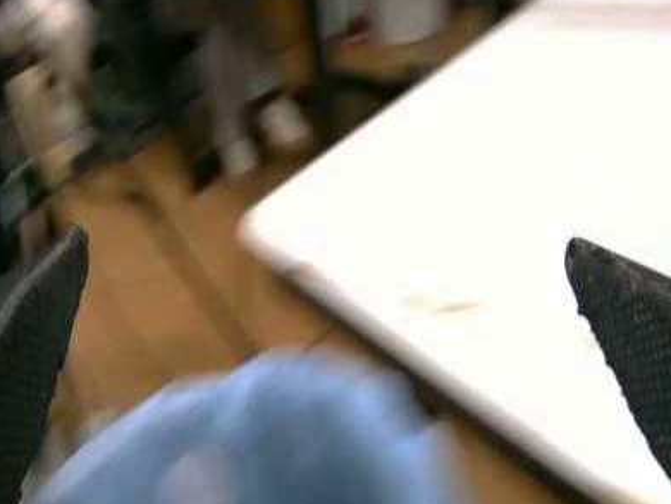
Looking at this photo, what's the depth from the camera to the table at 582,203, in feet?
1.3
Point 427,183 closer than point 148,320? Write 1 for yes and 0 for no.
1
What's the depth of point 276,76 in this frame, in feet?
6.6
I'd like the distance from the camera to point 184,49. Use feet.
7.0
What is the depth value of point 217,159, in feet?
7.4
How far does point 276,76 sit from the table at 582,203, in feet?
5.7
